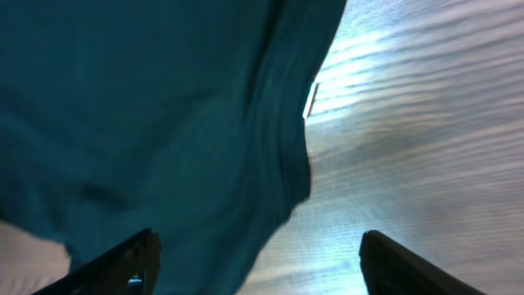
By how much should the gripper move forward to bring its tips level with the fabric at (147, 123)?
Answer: Around 15.7 cm to go.
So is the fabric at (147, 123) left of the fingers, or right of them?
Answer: Left, judging by the image.
